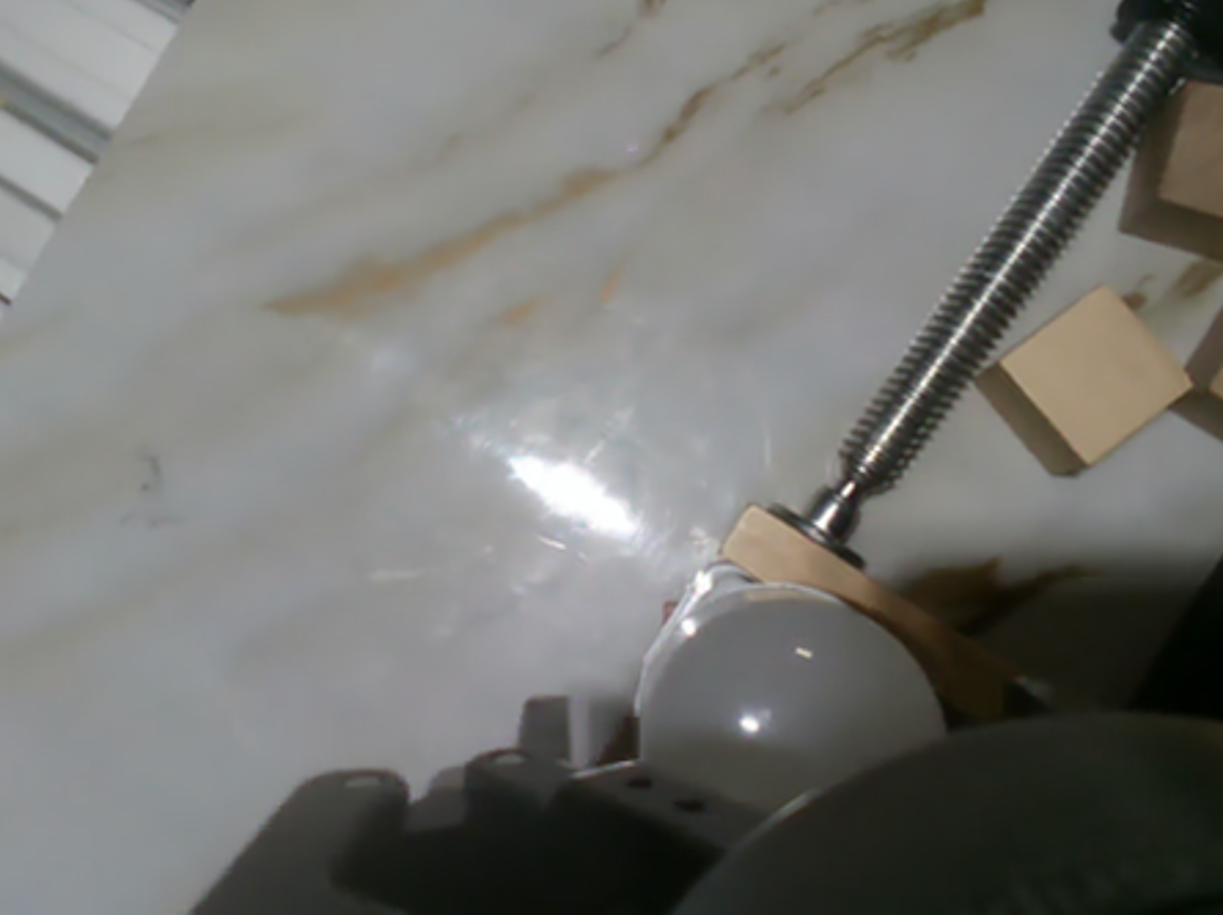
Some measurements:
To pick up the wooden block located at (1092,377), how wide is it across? About 0.037 m.
